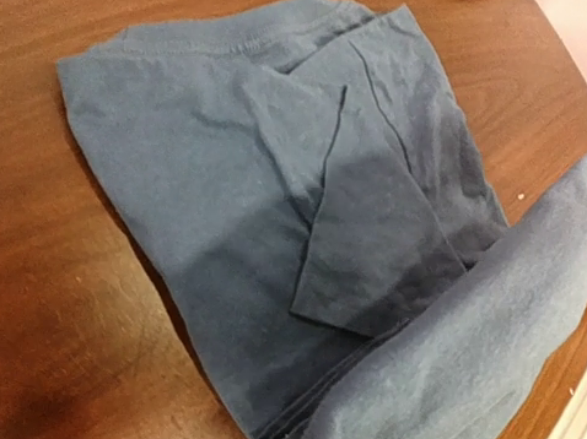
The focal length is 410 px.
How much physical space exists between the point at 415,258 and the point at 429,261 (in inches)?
0.40

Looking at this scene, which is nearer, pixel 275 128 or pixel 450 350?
pixel 450 350

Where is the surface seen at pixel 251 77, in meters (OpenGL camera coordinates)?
(-0.025, 0.080, -0.224)

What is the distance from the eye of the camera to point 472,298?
12.2 cm

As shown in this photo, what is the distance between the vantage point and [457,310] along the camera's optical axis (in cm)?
11.8

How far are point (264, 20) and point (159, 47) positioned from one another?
0.232ft

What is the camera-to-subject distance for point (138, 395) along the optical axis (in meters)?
0.164

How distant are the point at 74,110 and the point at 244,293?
0.125m

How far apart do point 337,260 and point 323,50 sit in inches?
5.39

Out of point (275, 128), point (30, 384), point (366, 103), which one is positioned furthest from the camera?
point (366, 103)

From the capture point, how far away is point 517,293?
0.434 ft

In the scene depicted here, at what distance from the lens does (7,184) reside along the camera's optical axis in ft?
0.541

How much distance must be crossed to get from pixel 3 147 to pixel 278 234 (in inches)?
5.84

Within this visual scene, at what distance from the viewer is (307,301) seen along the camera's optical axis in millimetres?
204

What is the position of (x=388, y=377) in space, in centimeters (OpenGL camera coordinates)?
(2.5, -4.2, -10.1)

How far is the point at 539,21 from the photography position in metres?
0.490

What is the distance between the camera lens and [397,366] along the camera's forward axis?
0.104 meters

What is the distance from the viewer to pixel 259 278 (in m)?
0.200

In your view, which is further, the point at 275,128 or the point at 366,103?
the point at 366,103

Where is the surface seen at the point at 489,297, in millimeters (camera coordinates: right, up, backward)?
(65, -25, -125)

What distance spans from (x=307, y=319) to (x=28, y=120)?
0.175m

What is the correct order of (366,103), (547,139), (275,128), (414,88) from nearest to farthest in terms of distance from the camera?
(275,128) → (366,103) → (414,88) → (547,139)

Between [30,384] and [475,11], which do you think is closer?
[30,384]
